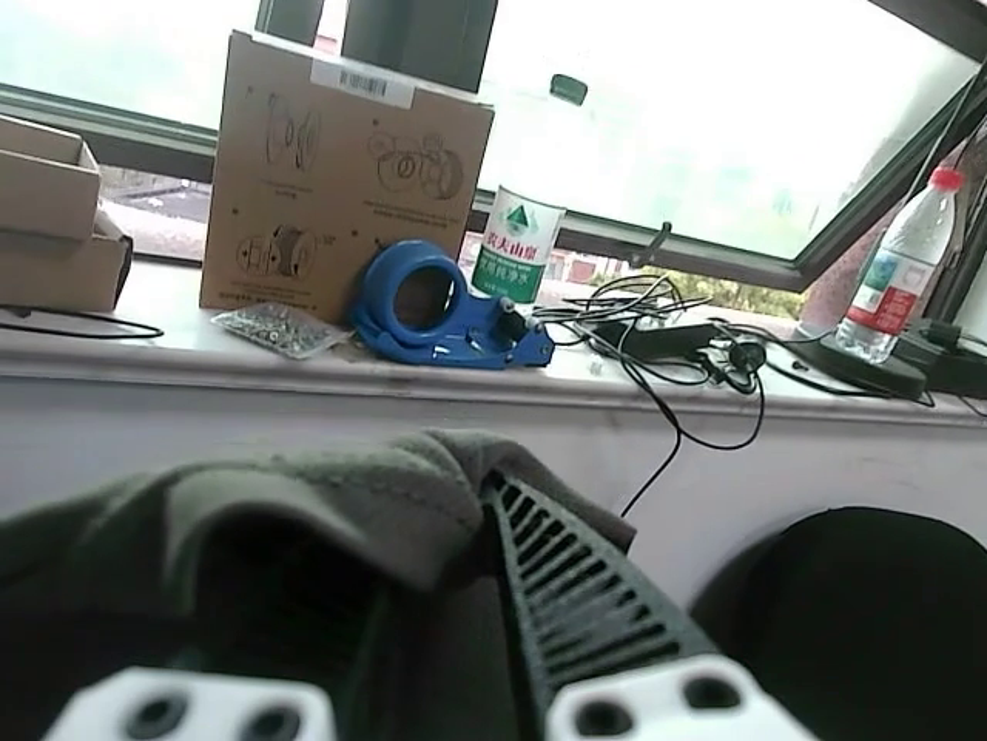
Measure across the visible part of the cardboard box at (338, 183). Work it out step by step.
True size ~ 18.1 cm
Opposite edges: (215, 168), (470, 199)
Size in pixels = sqrt((470 - 215)**2 + (199 - 168)**2) = 257 px
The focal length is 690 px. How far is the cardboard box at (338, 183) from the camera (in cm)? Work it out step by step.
Distance = focal length * true size / size in pixels = 690 * 18.1 / 257 = 48.6 cm
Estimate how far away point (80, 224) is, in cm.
42.0
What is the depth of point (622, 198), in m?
0.89
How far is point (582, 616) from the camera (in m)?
0.09
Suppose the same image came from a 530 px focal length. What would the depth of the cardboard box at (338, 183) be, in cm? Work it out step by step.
Distance = focal length * true size / size in pixels = 530 * 18.1 / 257 = 37.3 cm
